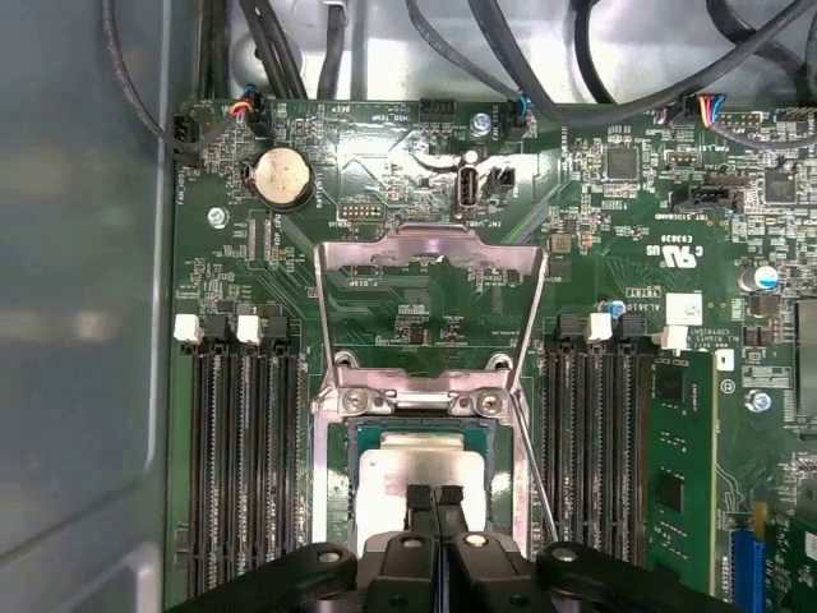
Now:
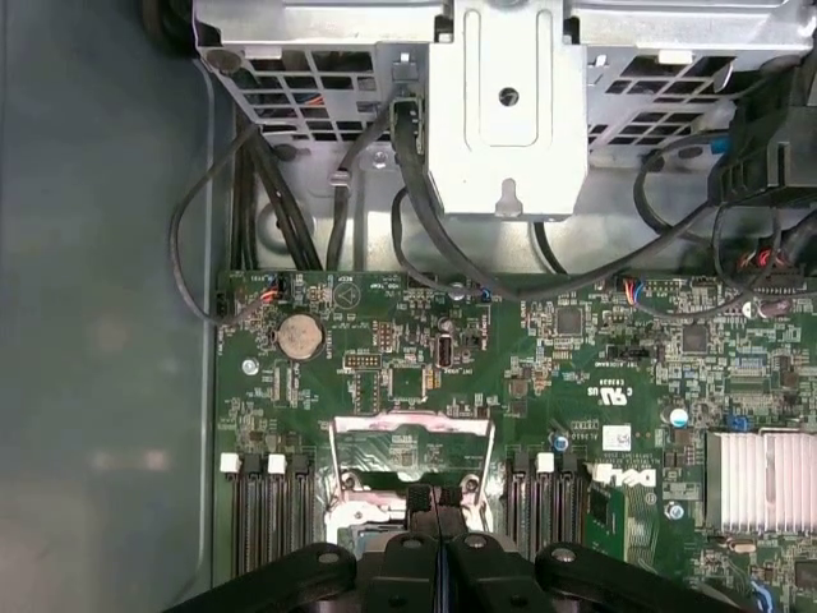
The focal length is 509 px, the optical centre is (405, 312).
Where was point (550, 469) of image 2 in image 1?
[606, 335]
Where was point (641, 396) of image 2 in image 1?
[714, 257]
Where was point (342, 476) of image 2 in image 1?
[335, 356]
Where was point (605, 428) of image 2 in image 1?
[669, 296]
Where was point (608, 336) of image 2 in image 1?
[671, 182]
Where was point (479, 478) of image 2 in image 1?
[511, 359]
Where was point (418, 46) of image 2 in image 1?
out of view
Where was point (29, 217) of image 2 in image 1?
out of view
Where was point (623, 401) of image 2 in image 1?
[691, 263]
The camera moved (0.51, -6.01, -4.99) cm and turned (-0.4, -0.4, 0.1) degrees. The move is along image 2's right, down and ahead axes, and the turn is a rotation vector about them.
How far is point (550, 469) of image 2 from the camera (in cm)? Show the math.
Match in image 1: (606, 335)
Lens distortion: small
Corrected for the turn = (606, 335) rotated by (0.4, 0.4, -0.1) degrees = (610, 331)
Shift in y = 331 - 469 = -138 px
Pixels from centre = 331 - 312 = 19 px
Depth = (focal length * move down - pixels from centre * move ahead) / shift = (509 * (-6.01) - 19 * (-4.99)) / (-138) = (-3059.09 - (-94.81)) / (-138) = -2964.28 / (-138) = 21.5 cm
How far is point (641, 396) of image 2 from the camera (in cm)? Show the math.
Match in image 1: (714, 257)
Lens distortion: small
Corrected for the turn = (714, 257) rotated by (0.4, 0.4, -0.1) degrees = (719, 253)
Shift in y = 253 - 396 = -143 px
Pixels from centre = 253 - 312 = -59 px
Depth = (focal length * move down - pixels from centre * move ahead) / shift = (509 * (-6.01) - (-59) * (-4.99)) / (-143) = (-3059.09 - 294.41) / (-143) = -3353.5 / (-143) = 23.5 cm
